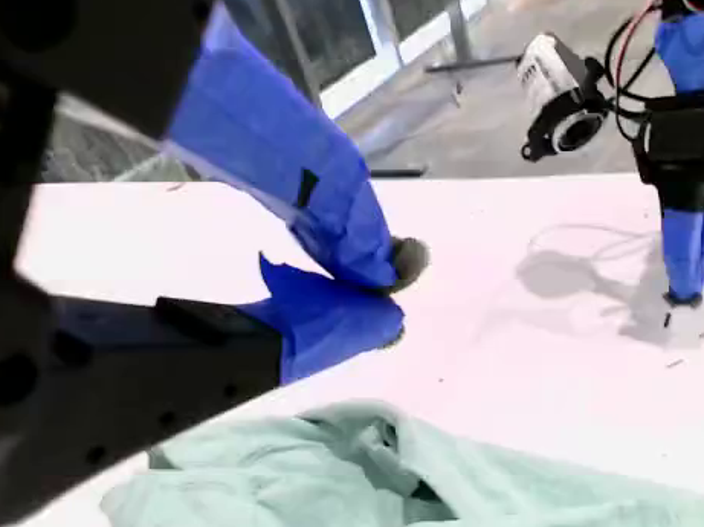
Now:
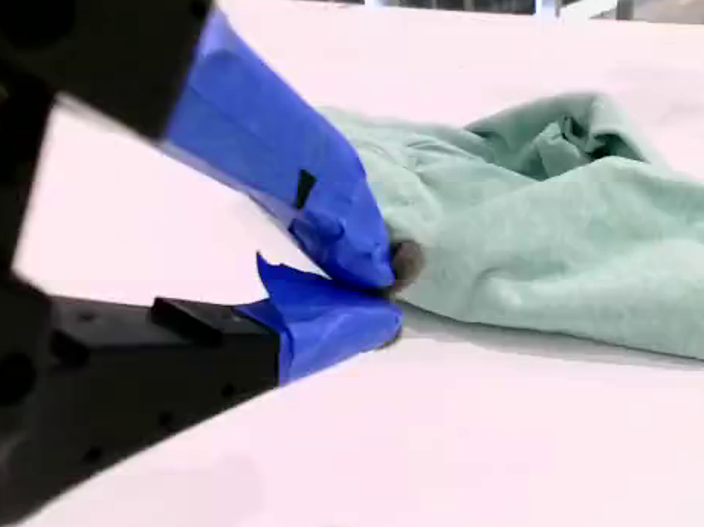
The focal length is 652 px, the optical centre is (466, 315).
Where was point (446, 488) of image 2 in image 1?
out of view
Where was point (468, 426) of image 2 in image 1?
out of view
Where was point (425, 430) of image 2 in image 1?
out of view
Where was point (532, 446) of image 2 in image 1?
out of view
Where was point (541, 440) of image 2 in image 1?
out of view
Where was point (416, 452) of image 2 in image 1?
out of view
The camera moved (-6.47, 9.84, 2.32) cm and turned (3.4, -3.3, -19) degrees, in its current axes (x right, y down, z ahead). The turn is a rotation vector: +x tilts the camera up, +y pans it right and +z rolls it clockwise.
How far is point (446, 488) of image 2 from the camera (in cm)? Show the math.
In image 1: out of view, so can't triangulate
Depth by eye ~ 15.5 cm
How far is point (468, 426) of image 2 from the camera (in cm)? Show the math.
In image 1: out of view, so can't triangulate
Depth by eye ~ 17.3 cm
